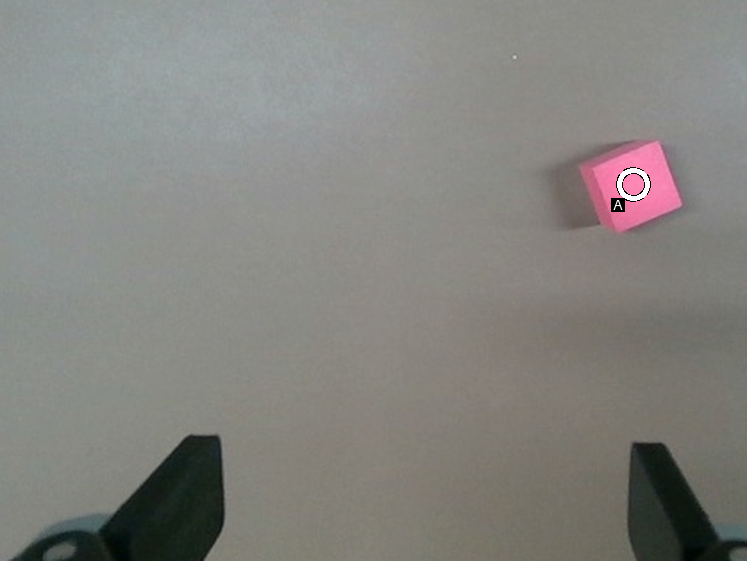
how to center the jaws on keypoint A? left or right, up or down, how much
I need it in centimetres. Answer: right: 14.4 centimetres, up: 5.4 centimetres
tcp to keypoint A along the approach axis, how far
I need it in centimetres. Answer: 41.4 centimetres
